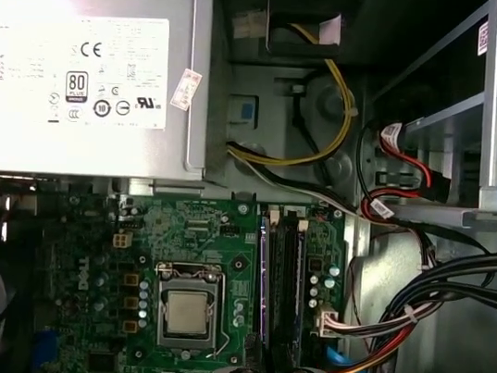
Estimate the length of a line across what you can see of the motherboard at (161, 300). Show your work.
True span ≈ 22.4 cm
Opposite edges: (52, 300), (341, 300)
Apparent span = 341 − 52 = 289 px
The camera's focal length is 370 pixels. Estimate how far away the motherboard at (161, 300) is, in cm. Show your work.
Depth = focal length × true span / apparent span = 370 × 22.4 / 289 = 28.7 cm
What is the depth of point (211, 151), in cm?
16.3
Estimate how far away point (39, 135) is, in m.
0.14
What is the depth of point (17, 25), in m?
0.14
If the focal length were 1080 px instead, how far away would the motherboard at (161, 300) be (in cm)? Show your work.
Depth = focal length × true span / apparent span = 1080 × 22.4 / 289 = 83.7 cm
